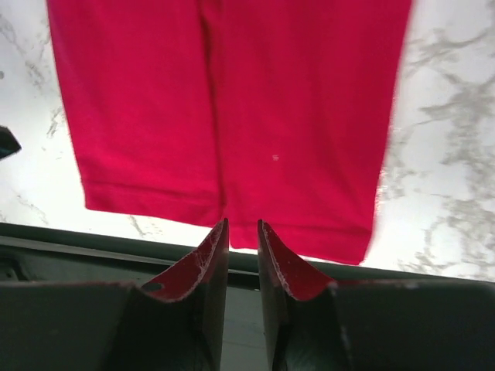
1. how far r the fingers from the red cloth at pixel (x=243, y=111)
Measure in millimetres. No need to be exact. Answer in JSON.
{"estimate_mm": 78}
